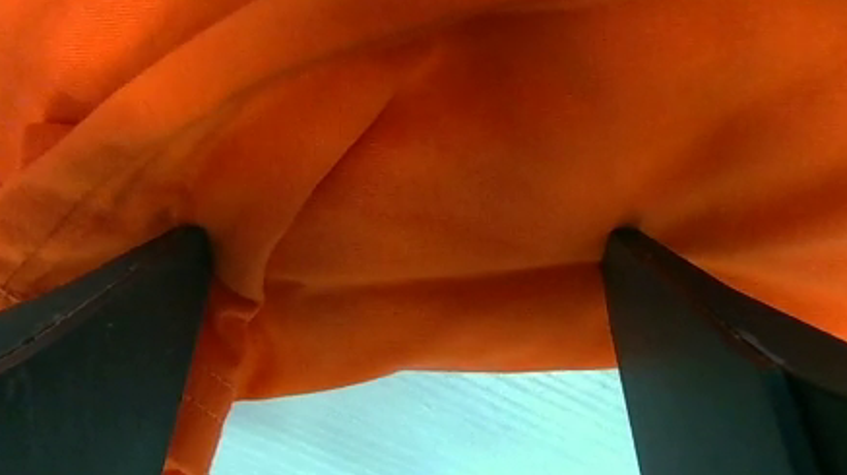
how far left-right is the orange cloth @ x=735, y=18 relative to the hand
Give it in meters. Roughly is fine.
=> 0.05 m to the right
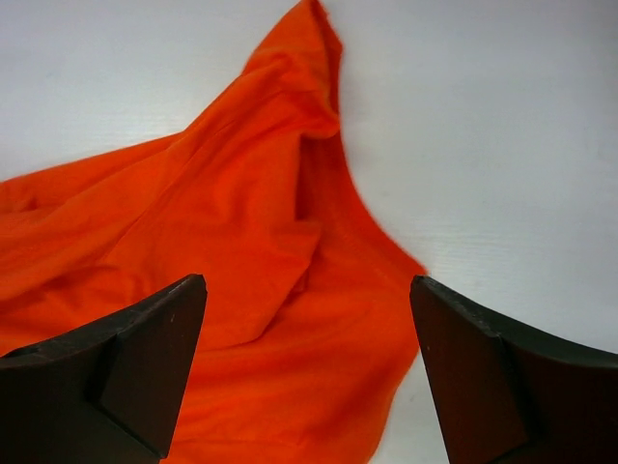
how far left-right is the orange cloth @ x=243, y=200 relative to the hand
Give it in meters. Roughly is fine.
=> 0.04 m to the left
